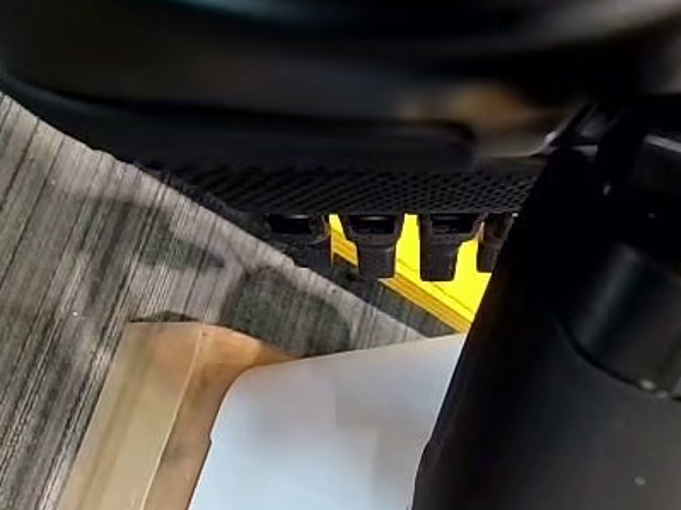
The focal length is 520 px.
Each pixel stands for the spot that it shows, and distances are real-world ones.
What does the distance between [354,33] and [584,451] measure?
0.188 feet

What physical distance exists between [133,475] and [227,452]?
0.094 metres

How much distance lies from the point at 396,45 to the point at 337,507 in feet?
1.017

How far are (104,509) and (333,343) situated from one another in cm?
31.6

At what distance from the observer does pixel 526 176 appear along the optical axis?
80 mm

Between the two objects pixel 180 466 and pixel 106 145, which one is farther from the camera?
pixel 180 466

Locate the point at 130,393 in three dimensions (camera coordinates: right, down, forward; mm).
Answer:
(-191, 129, 498)

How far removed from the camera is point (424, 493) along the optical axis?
88 mm

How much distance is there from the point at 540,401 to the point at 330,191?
48 mm

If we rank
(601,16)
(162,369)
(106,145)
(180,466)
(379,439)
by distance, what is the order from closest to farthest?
1. (601,16)
2. (106,145)
3. (379,439)
4. (180,466)
5. (162,369)

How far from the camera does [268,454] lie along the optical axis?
1.247 feet

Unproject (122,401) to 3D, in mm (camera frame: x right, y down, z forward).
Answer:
(-200, 138, 500)

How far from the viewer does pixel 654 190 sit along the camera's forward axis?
0.197ft

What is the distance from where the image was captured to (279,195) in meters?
0.092

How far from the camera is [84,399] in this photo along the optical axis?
51.8 centimetres

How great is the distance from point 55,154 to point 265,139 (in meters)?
0.532

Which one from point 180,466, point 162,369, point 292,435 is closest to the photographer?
point 292,435

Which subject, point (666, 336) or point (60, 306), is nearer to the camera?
point (666, 336)

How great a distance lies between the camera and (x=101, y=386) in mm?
528

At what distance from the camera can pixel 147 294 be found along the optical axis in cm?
55.9

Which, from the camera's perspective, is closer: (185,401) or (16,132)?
(185,401)

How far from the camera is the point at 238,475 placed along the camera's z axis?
0.396 metres

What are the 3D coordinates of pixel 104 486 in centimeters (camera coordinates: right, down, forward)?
(-20.6, 20.6, 47.0)
